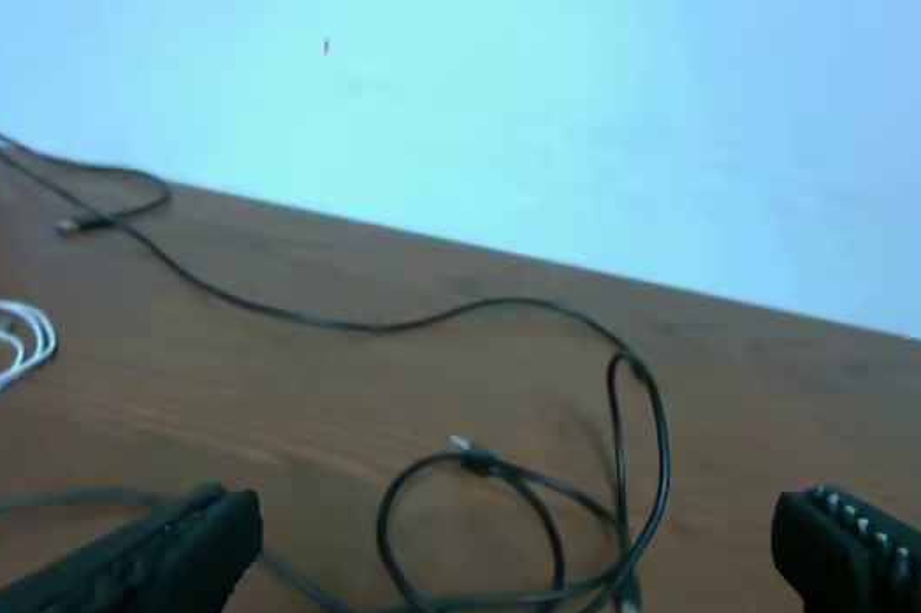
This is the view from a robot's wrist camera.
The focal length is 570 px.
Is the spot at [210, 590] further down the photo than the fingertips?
Yes.

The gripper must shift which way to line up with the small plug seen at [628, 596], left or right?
To center on the small plug seen at [628, 596], the arm must translate right.

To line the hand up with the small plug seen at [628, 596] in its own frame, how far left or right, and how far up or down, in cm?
In the gripper's frame, pointing the fingers straight at the small plug seen at [628, 596] calls for a shift of 5.5cm to the right and 17.9cm down.

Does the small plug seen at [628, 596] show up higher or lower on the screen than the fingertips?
The small plug seen at [628, 596] is lower in the 2D image.

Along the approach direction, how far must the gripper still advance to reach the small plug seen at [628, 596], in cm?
Along the tool axis, the small plug seen at [628, 596] sits beyond the tool tip by 12.4cm.

